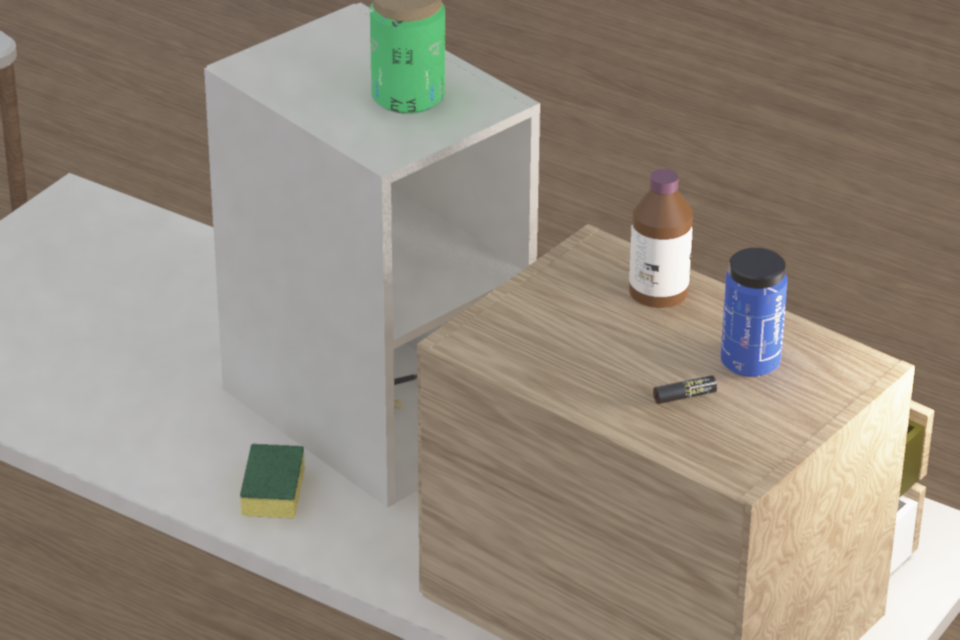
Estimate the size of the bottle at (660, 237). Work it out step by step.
Actual size ≈ 15.6 cm
Endpoints: (657, 307), (664, 169)
Size in the image = √((664 − 657)² + (307 − 169)²) = 138 px
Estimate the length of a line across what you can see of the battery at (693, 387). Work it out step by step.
Actual size ≈ 6.8 cm
Endpoints: (654, 395), (716, 383)
Size in the image = √((716 − 654)² + (395 − 383)²) = 63 px
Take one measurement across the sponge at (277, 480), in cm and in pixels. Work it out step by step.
Actual size ≈ 6.8 cm
Endpoints: (243, 479), (301, 482)
Size in the image = √((301 − 243)² + (482 − 479)²) = 58 px
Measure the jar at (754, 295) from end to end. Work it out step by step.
Actual size ≈ 13.7 cm
Endpoints: (749, 376), (758, 248)
Size in the image = √((758 − 749)² + (376 − 248)²) = 128 px
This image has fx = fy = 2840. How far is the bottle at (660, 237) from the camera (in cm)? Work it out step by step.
Distance from the camera = focal length × actual size ÷ size in the image = 2840 × 15.6 ÷ 138 = 321.0 cm
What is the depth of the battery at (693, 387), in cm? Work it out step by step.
Distance from the camera = focal length × actual size ÷ size in the image = 2840 × 6.8 ÷ 63 = 306.5 cm
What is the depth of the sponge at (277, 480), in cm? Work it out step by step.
Distance from the camera = focal length × actual size ÷ size in the image = 2840 × 6.8 ÷ 58 = 333.0 cm
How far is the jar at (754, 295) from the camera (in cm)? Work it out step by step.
Distance from the camera = focal length × actual size ÷ size in the image = 2840 × 13.7 ÷ 128 = 304.0 cm
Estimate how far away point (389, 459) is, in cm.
330.8
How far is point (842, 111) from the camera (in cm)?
528.2
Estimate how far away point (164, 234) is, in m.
3.820
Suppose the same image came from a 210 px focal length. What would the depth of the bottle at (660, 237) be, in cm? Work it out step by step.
Distance from the camera = focal length × actual size ÷ size in the image = 210 × 15.6 ÷ 138 = 23.7 cm
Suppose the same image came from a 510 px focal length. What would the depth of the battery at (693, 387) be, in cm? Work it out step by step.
Distance from the camera = focal length × actual size ÷ size in the image = 510 × 6.8 ÷ 63 = 55.0 cm
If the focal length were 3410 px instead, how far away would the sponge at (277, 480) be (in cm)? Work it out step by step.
Distance from the camera = focal length × actual size ÷ size in the image = 3410 × 6.8 ÷ 58 = 399.8 cm
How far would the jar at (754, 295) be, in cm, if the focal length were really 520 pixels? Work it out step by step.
Distance from the camera = focal length × actual size ÷ size in the image = 520 × 13.7 ÷ 128 = 55.7 cm
